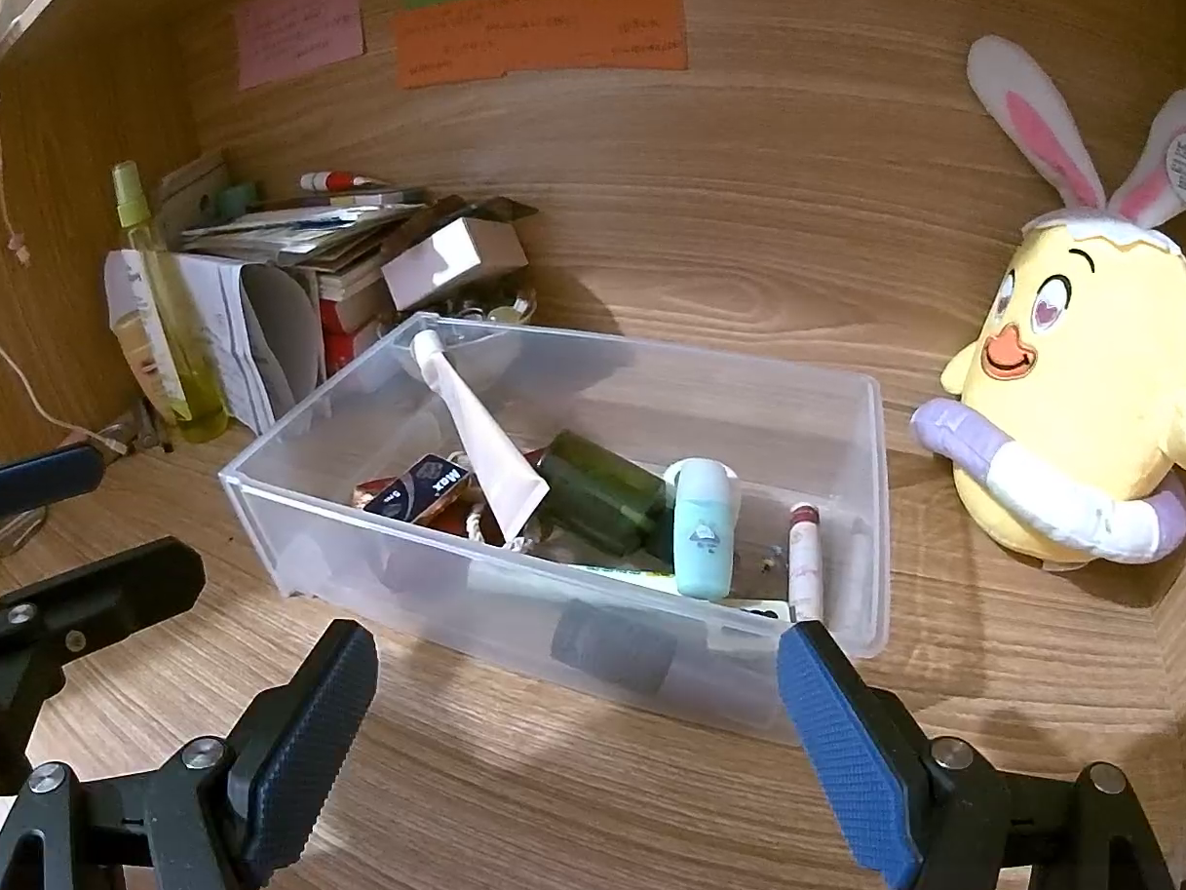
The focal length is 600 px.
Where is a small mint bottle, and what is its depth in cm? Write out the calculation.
Location: (704, 535)
Edges: (672, 532), (734, 527)
Size in pixels = sqrt((734 - 672)**2 + (532 - 527)**2) = 62 px
Real size ~ 2.6 cm
Distance from the camera = focal length * real size / size in pixels = 600 * 2.6 / 62 = 25.2 cm
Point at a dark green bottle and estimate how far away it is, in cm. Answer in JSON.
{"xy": [599, 491], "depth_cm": 25.5}
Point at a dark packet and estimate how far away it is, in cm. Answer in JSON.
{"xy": [419, 491], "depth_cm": 26.9}
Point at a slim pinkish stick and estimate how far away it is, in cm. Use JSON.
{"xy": [804, 564], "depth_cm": 25.0}
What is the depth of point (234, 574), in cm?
28.9
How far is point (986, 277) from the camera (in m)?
0.293
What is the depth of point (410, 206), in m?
0.365
